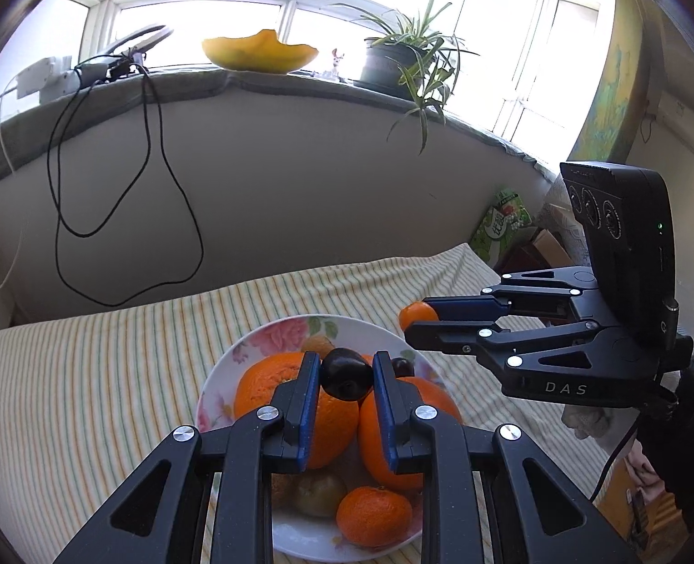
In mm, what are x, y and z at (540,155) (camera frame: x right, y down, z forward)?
(1398, -923, 1505)

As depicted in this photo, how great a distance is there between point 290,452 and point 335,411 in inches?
2.96

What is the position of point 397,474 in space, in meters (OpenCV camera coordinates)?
(0.014, 0.053, 0.063)

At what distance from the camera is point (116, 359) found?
0.16 m

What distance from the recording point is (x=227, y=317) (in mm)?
232

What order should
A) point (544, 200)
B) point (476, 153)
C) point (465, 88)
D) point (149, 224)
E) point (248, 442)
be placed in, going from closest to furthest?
point (248, 442)
point (149, 224)
point (476, 153)
point (544, 200)
point (465, 88)

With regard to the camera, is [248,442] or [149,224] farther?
[149,224]

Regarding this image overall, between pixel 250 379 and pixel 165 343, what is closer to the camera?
pixel 250 379

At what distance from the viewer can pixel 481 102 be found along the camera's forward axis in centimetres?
136.6

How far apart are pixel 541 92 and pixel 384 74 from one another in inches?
75.33

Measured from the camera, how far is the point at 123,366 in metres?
0.16

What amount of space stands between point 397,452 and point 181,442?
6.0 centimetres

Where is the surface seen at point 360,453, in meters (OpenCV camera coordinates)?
(0.008, 0.101, 0.142)

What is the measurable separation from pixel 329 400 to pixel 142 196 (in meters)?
0.37

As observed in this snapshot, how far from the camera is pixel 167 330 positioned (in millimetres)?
202

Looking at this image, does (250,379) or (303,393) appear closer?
(303,393)

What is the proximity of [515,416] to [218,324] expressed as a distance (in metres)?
0.30

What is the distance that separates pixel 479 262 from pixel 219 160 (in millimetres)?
419

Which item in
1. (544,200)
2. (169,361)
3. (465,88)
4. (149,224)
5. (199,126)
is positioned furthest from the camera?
(465,88)

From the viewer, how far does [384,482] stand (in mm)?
122

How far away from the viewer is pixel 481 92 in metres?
1.30

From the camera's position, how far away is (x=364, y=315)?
274 mm

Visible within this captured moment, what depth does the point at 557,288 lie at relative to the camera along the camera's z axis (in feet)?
0.49
